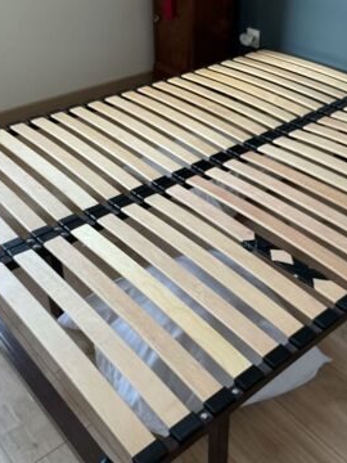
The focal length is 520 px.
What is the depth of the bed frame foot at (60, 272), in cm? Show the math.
Edge pixels: (52, 254), (57, 317)
Physical size ≈ 18.3 cm
Apparent size = √((57 - 52)² + (317 - 254)²) = 63 px
Distance from the camera = focal length · physical size / apparent size = 520 · 18.3 / 63 = 151.0 cm
